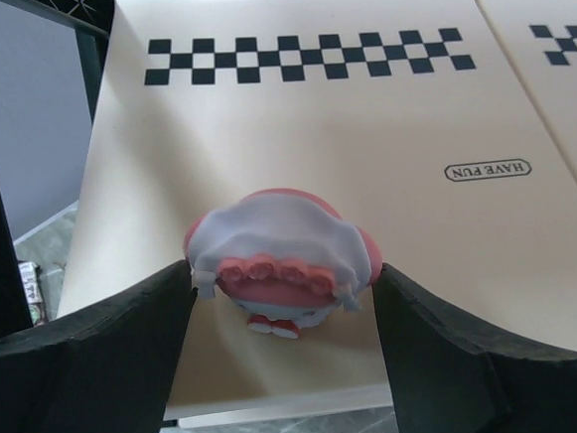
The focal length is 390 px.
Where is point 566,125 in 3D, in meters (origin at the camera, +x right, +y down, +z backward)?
(0.144, -0.047, -0.198)

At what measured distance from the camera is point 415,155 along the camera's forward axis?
187 millimetres

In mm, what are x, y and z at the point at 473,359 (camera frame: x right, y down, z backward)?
(31, 24, -64)

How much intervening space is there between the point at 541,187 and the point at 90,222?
20.2cm

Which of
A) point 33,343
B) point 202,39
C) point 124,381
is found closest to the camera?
point 33,343

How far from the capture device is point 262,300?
0.362ft

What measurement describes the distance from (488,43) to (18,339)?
0.264 m

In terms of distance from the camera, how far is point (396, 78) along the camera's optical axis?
214mm

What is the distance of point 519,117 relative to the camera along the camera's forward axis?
20.0cm

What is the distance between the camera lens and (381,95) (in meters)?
0.207

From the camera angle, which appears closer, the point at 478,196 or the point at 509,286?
the point at 509,286

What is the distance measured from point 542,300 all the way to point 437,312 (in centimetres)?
8.7

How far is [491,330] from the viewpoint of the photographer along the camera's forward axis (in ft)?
0.270

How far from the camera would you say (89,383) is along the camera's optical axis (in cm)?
7.8

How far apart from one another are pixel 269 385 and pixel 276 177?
0.090m

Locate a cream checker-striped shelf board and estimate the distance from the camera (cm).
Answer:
(386, 106), 20.3 cm

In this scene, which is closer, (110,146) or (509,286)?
(509,286)

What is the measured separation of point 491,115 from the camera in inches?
7.89
